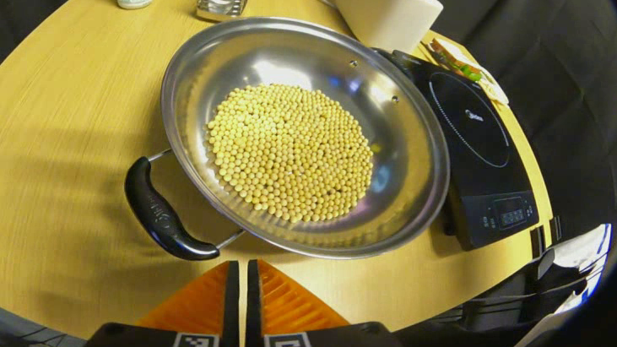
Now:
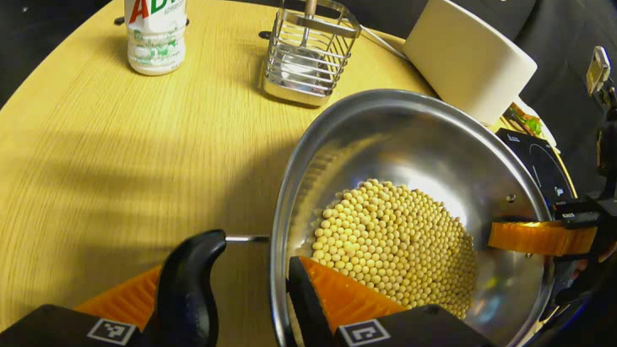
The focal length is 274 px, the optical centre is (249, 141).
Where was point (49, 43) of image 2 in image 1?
[61, 2]
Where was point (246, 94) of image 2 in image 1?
[185, 18]
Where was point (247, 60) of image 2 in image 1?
[193, 2]
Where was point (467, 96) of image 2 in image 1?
[369, 30]
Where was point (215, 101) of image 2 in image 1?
[163, 21]
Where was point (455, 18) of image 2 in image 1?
out of view
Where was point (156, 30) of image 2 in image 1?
out of view
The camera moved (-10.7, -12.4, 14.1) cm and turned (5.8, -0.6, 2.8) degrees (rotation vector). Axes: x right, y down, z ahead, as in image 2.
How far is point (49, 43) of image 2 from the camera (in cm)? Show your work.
Match in image 1: (61, 2)
Lens distortion: too large to triangulate
Depth ≈ 48.3 cm
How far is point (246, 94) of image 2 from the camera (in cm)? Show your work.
Match in image 1: (185, 18)
Lens distortion: too large to triangulate
Depth ≈ 26.8 cm
